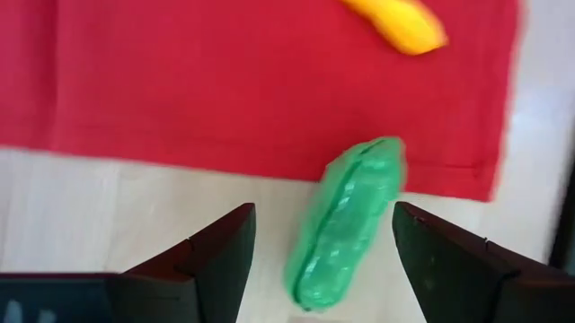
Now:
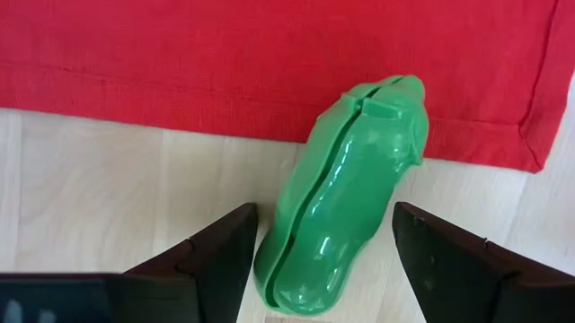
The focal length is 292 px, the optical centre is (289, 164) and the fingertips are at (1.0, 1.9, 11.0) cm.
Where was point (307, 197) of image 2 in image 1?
[323, 220]
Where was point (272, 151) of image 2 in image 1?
[295, 188]
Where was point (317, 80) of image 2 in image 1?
[326, 140]
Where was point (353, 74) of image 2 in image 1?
[351, 136]
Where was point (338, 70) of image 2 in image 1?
[340, 134]
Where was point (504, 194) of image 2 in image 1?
[466, 218]
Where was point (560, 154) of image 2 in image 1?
[503, 189]
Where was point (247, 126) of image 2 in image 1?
[278, 171]
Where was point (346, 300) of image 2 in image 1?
[350, 300]
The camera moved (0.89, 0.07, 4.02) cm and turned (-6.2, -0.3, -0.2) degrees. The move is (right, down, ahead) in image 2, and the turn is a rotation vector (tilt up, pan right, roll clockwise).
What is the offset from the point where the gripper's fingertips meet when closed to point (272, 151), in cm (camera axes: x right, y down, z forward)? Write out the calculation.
In image 1: (295, 188)
Lens distortion: small
Without the rotation = (295, 188) rotated by (6.2, 0.3, 0.2) degrees = (296, 156)
Parallax in x = 296 - 272 = 24 px
Pixels from centre = 296 - 289 = 7 px
Depth = (focal length * move right - pixels from centre * move ahead) / parallax = (292 * 0.89 - 7 * 4.02) / 24 = (259.88 - 28.14) / 24 = 231.74 / 24 = 9.7 cm
Right of the camera = (x - centre x) * depth / focal length = (272 - 289) * 9.7 / 292 = -0.6 cm
Down from the camera = (y - centre y) * depth / focal length = (151 - 164) * 9.7 / 292 = -0.4 cm
Offset = (right, down, depth) - fingertips = (-0.6, -0.4, 9.7) - (1.0, 1.9, 11.0) = (-1.6, -2.3, -1.3) cm
Between the fingers? no
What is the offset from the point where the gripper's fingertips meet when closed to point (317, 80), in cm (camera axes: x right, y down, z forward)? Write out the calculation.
In image 1: (326, 140)
Lens distortion: small
Without the rotation = (326, 140) rotated by (6.2, 0.3, 0.2) degrees = (328, 108)
Parallax in y = 108 - 80 = 28 px
Pixels from centre = 108 - 164 = -56 px
Depth = (focal length * move down - pixels from centre * move ahead) / parallax = (292 * 0.07 - (-56) * 4.02) / 28 = (20.44 - (-225.12)) / 28 = 245.56 / 28 = 8.8 cm
Right of the camera = (x - centre x) * depth / focal length = (317 - 289) * 8.8 / 292 = 0.8 cm
Down from the camera = (y - centre y) * depth / focal length = (80 - 164) * 8.8 / 292 = -2.5 cm
Offset = (right, down, depth) - fingertips = (0.8, -2.5, 8.8) - (1.0, 1.9, 11.0) = (-0.2, -4.4, -2.2) cm
Between the fingers? no
